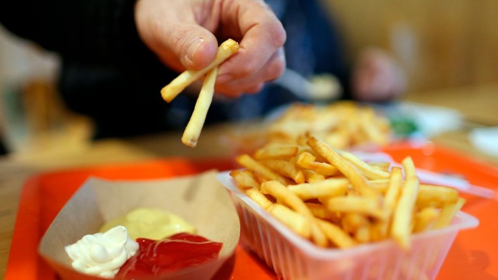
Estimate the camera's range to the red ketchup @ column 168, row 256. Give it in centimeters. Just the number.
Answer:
32.9
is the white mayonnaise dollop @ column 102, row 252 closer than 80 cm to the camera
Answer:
yes
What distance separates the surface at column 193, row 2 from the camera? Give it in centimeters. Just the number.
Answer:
39.1
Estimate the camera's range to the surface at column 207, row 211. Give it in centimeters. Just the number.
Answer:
39.9
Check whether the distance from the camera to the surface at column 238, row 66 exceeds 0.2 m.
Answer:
yes
